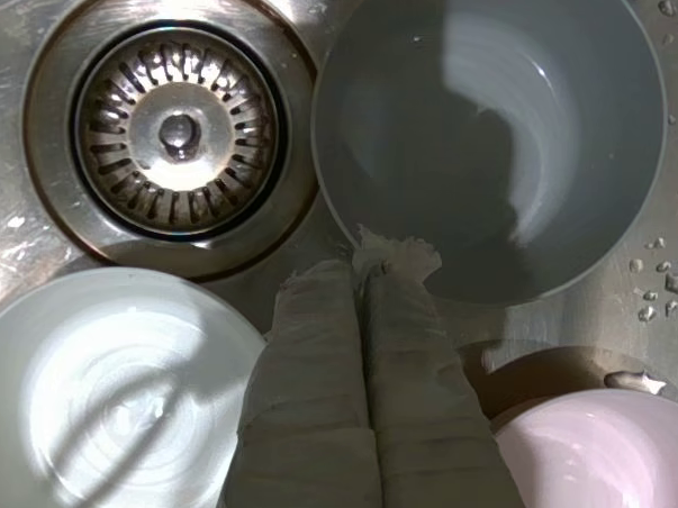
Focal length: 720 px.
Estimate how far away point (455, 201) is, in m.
0.296
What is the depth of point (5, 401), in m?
0.282
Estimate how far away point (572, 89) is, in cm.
29.0
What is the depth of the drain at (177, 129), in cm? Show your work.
Physical size ≈ 8.2 cm
Edges: (177, 27), (177, 235)
Size in the image = 235 - 27 = 208 px
Distance from the camera = focal length × physical size / size in the image = 720 × 8.2 / 208 = 28.4 cm
